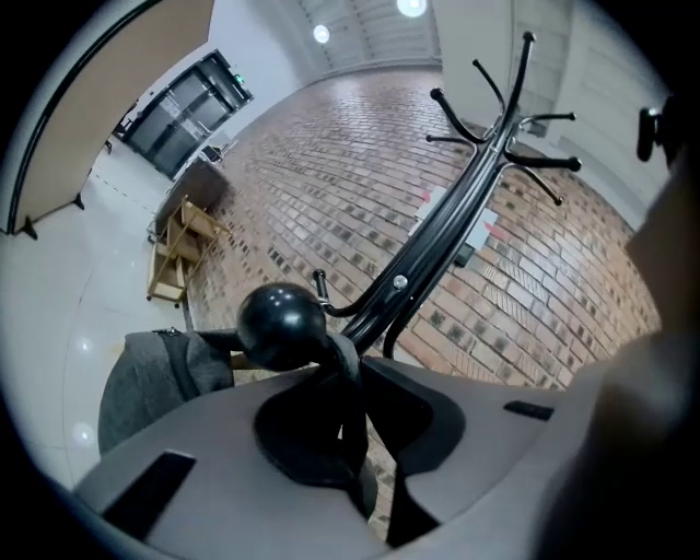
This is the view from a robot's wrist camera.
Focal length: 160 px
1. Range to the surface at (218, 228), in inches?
42.0 inches
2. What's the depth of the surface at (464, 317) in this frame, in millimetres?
440 millimetres
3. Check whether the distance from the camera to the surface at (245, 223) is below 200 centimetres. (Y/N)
Y
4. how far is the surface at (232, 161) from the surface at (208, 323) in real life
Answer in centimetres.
240.6 centimetres
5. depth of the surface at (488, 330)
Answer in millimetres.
403 millimetres
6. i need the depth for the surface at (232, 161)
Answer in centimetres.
180.1 centimetres
